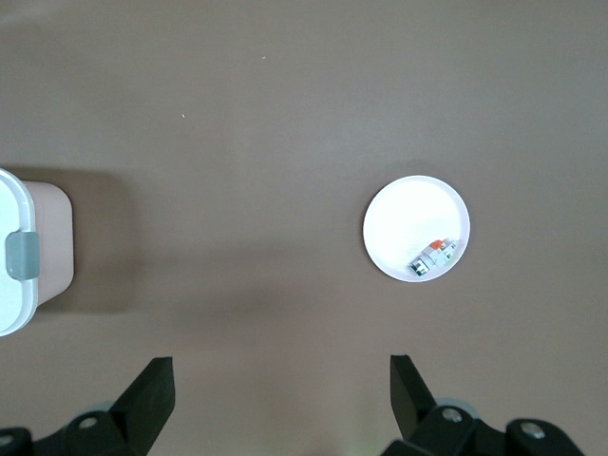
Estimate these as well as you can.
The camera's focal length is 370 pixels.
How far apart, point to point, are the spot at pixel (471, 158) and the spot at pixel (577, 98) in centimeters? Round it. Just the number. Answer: 20
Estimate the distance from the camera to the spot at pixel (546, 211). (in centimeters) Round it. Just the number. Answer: 65
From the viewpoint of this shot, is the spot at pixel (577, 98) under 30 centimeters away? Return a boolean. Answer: False
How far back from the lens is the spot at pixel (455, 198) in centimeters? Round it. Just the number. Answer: 63
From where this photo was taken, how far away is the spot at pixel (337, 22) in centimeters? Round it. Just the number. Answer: 61
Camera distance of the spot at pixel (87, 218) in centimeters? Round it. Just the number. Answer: 65
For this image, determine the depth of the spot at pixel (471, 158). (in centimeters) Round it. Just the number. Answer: 64
